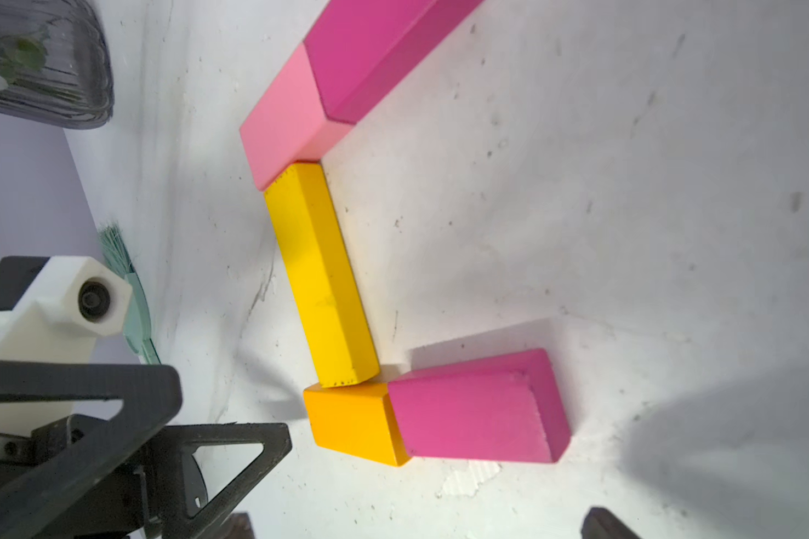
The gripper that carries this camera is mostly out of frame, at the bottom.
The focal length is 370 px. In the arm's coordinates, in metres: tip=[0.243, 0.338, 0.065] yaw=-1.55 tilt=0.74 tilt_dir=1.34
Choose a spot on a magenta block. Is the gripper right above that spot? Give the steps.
Magenta block: at (482, 408)
Going straight down, the gripper lands at: (488, 463)
Offset right in the picture ≈ -0.004 m
Offset up in the picture ≈ 0.018 m
Picture right, in the arm's axes = (cos(yaw), sin(yaw)) = (cos(-1.55), sin(-1.55)) = (0.021, -1.000)
Picture up, in the arm's axes = (-sin(yaw), cos(yaw)) = (1.000, 0.021)
Move = offset right * picture right + offset up * picture up = -0.004 * (0.021, -1.000) + 0.018 * (1.000, 0.021) = (0.018, 0.004) m
Target = tip + move = (0.243, 0.338) + (0.018, 0.004) = (0.261, 0.342) m
Distance to move = sqrt(0.018^2 + 0.004^2) = 0.018 m
Lined up (within 0.02 m)? 0.018 < 0.02, so yes
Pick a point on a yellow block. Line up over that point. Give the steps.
Yellow block: at (298, 194)
Going straight down, the gripper lands at: (488, 463)
Offset right in the picture ≈ -0.093 m
Offset up in the picture ≈ 0.079 m
Picture right, in the arm's axes = (cos(yaw), sin(yaw)) = (cos(-1.55), sin(-1.55)) = (0.021, -1.000)
Picture up, in the arm's axes = (-sin(yaw), cos(yaw)) = (1.000, 0.021)
Move = offset right * picture right + offset up * picture up = -0.093 * (0.021, -1.000) + 0.079 * (1.000, 0.021) = (0.077, 0.095) m
Target = tip + move = (0.243, 0.338) + (0.077, 0.095) = (0.320, 0.433) m
Distance to move = sqrt(0.077^2 + 0.095^2) = 0.122 m
Lined up already (within 0.02 m)? 0.122 >= 0.02, so no
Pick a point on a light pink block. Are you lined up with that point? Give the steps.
Light pink block: at (288, 132)
Going straight down, the gripper lands at: (488, 463)
Offset right in the picture ≈ -0.096 m
Offset up in the picture ≈ 0.101 m
Picture right, in the arm's axes = (cos(yaw), sin(yaw)) = (cos(-1.55), sin(-1.55)) = (0.021, -1.000)
Picture up, in the arm's axes = (-sin(yaw), cos(yaw)) = (1.000, 0.021)
Move = offset right * picture right + offset up * picture up = -0.096 * (0.021, -1.000) + 0.101 * (1.000, 0.021) = (0.099, 0.098) m
Target = tip + move = (0.243, 0.338) + (0.099, 0.098) = (0.342, 0.436) m
Distance to move = sqrt(0.099^2 + 0.098^2) = 0.139 m
Lined up (within 0.02 m)? 0.139 >= 0.02, so no
